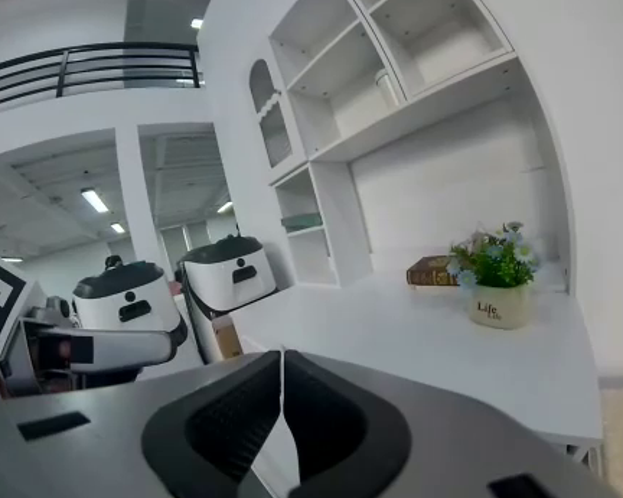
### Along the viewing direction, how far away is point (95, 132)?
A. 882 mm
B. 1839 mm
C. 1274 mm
C.

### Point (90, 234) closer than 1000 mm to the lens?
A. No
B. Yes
A.

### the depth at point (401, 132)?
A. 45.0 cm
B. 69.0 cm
B.

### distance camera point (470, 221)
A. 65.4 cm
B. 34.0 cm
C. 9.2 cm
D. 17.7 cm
A.

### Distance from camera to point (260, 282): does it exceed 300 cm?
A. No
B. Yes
A.

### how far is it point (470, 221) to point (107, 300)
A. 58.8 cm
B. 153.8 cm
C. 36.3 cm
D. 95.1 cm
B.

